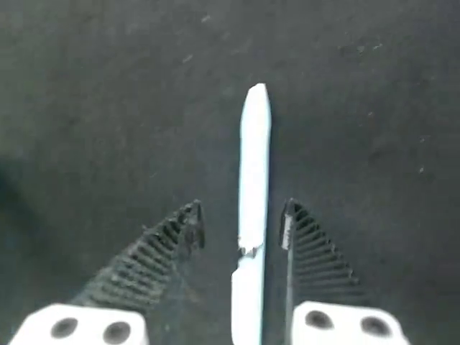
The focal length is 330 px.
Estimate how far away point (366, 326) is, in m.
0.075
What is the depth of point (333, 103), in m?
0.155
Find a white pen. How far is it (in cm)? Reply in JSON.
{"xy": [256, 118], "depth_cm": 15.5}
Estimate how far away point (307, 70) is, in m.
0.153
